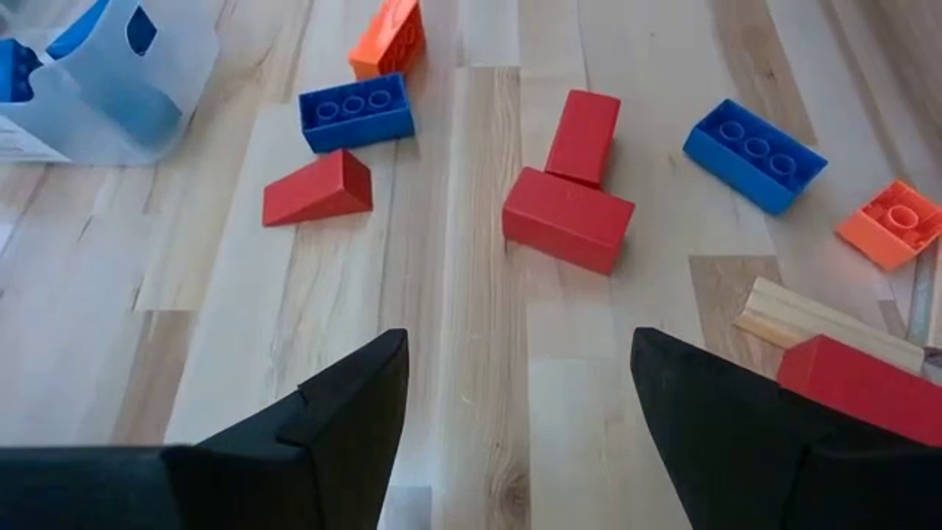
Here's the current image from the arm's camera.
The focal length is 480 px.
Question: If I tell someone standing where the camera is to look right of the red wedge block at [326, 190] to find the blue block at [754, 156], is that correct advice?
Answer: yes

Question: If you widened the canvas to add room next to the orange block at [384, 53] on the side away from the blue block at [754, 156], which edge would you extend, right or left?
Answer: left

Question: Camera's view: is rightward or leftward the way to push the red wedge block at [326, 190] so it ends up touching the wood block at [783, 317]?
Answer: rightward

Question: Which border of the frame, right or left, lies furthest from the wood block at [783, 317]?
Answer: left

